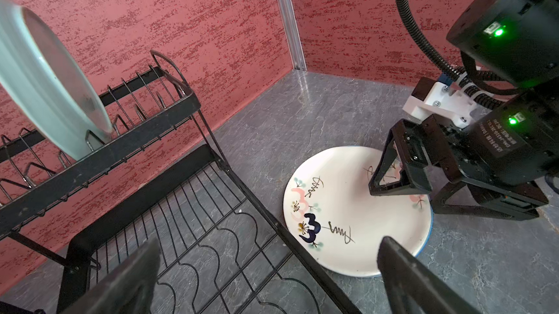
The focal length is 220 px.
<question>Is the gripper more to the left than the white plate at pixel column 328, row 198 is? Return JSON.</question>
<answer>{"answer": true}</answer>
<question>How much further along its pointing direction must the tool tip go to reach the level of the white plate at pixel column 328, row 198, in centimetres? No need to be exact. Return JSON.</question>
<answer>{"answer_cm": 20}</answer>
